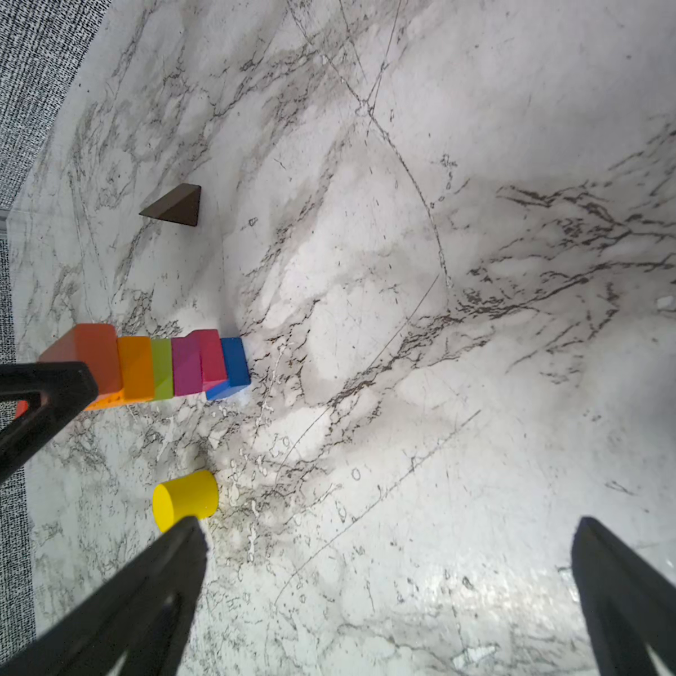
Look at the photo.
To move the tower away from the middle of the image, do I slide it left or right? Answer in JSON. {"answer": "left"}
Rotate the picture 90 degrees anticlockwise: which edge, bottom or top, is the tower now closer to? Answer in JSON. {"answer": "bottom"}
